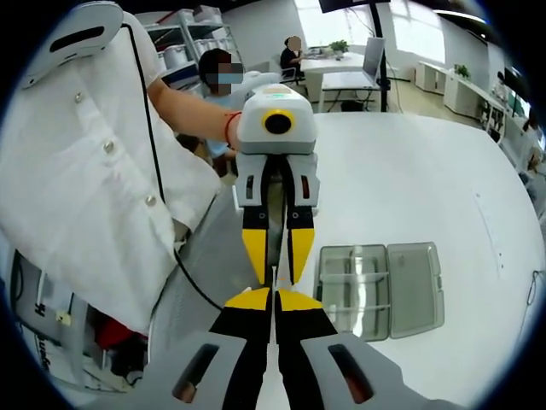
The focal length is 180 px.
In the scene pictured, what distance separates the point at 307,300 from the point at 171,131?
261 mm

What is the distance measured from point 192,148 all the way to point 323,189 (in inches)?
56.40

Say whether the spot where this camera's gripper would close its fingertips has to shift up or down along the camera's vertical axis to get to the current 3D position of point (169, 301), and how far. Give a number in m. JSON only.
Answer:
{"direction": "down", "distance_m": 0.062}

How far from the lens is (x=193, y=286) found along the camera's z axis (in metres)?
0.21

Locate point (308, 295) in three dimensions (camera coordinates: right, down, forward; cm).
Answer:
(6.1, 15.0, 28.5)

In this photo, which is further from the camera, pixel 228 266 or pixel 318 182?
pixel 228 266

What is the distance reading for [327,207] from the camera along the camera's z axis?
0.39m

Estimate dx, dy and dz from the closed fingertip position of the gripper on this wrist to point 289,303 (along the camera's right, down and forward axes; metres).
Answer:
(0.005, -0.011, -0.038)

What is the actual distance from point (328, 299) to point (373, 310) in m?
0.08

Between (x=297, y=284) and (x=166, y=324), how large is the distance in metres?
0.23

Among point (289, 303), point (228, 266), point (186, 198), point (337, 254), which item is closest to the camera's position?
point (289, 303)

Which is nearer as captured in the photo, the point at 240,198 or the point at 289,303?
the point at 289,303

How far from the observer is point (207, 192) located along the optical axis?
262 millimetres

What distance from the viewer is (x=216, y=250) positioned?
25.7 cm

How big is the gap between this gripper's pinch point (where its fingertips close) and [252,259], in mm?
34

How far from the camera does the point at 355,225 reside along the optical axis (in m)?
0.34

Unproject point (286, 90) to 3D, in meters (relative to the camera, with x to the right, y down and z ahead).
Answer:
(0.012, -0.107, 0.138)

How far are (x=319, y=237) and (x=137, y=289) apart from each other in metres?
0.32

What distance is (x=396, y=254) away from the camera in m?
0.25

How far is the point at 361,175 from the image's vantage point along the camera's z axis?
1.359 ft

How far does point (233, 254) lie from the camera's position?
0.907 ft

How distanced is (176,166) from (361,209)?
355 millimetres

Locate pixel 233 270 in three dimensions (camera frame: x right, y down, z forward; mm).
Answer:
(-63, 97, 268)

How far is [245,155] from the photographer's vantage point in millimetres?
176

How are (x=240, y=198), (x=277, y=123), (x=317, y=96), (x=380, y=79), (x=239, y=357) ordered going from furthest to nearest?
(x=317, y=96) → (x=380, y=79) → (x=240, y=198) → (x=277, y=123) → (x=239, y=357)

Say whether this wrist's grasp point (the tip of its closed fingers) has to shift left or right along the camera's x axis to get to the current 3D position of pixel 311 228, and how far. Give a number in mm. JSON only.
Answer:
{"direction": "right", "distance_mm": 29}
